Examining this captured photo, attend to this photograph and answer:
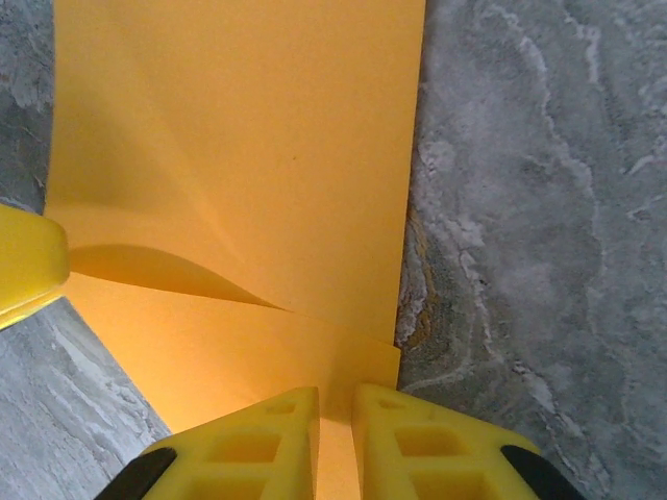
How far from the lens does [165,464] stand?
6.0 cm

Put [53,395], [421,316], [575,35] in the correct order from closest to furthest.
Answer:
[575,35] → [421,316] → [53,395]

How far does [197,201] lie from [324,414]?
0.06 metres

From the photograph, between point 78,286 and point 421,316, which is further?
point 78,286

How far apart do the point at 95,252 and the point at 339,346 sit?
0.08m

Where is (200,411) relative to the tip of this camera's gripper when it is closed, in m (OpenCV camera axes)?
(-0.039, 0.010, 0.022)

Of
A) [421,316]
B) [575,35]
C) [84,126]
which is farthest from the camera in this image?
[84,126]

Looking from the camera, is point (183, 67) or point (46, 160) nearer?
point (183, 67)

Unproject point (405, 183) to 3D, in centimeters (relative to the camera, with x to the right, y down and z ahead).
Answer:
(1.4, -1.3, 7.9)

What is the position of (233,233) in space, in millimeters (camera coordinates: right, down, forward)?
(-24, -4, 98)

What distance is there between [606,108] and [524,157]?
0.01 metres

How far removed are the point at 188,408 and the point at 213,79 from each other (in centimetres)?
8.9

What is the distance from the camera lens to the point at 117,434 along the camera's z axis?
136mm

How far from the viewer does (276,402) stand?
3.21 inches

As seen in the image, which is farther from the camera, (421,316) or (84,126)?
(84,126)

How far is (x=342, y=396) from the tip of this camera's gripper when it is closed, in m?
0.002

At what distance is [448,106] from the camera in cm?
7.3

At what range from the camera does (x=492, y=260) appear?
0.08m

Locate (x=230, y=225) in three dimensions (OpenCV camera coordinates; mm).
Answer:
(-25, -6, 98)

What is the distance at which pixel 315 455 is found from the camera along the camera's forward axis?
87 millimetres

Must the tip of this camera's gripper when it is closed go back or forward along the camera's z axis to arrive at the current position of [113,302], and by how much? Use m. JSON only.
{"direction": "forward", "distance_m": 0.026}

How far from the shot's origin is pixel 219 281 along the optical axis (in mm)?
103

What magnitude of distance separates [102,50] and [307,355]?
0.09 meters

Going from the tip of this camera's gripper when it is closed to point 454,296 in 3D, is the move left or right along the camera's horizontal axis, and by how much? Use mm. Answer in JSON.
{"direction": "right", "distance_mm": 23}

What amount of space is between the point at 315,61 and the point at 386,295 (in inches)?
1.96

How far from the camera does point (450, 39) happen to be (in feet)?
0.23

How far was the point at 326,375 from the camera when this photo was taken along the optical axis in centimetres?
9.5
